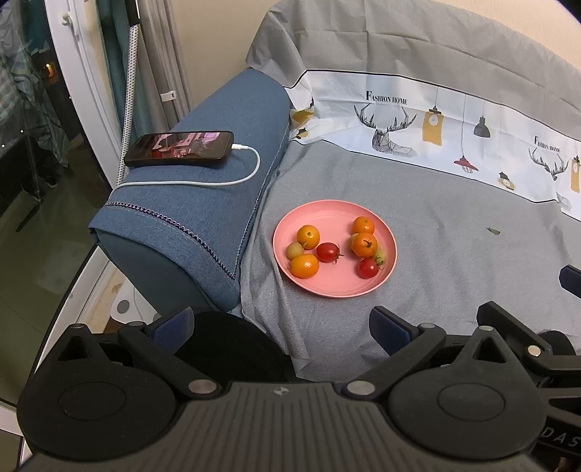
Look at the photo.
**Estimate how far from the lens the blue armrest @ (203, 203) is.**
about 325 millimeters

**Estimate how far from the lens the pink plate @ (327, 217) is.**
about 481 millimeters

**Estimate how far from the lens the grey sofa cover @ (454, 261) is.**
about 416 millimeters

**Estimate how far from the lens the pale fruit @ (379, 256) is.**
about 401 millimeters

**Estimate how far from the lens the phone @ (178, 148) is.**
about 356 millimeters

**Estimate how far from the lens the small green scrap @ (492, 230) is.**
about 456 millimeters

